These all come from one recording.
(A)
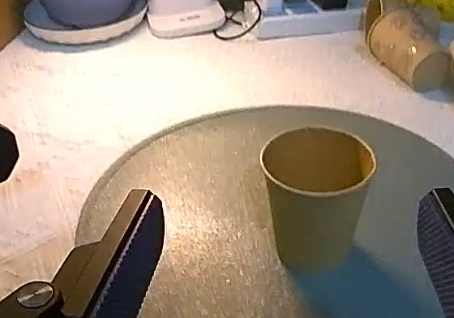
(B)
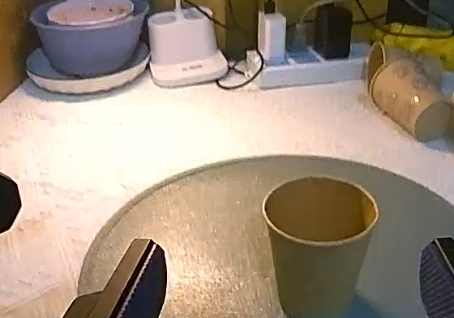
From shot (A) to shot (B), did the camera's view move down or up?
up
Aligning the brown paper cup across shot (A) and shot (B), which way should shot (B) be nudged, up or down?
up
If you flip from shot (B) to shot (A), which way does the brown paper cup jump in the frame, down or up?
up
